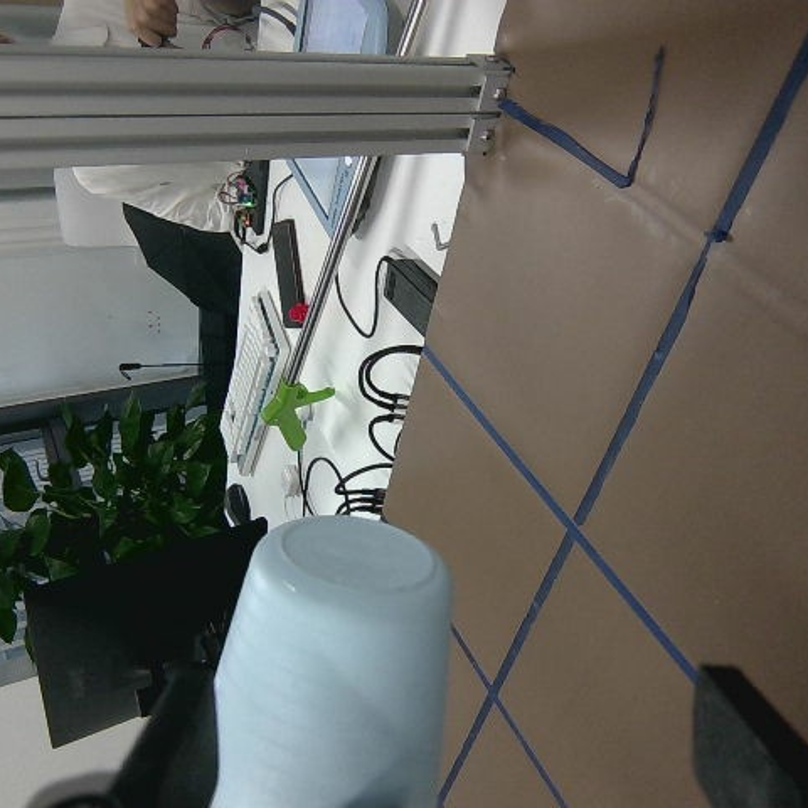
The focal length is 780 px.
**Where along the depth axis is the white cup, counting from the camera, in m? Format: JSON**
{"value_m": 0.192}

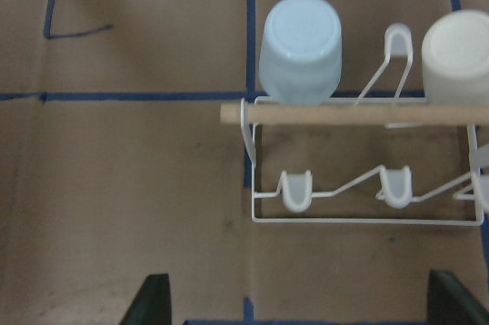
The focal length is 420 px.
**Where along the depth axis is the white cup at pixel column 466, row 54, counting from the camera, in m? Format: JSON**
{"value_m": 0.311}

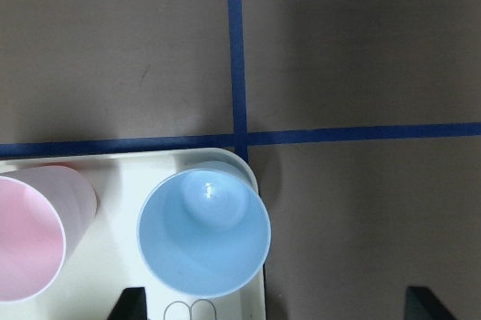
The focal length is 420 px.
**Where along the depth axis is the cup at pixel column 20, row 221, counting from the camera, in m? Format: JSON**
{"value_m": 0.303}

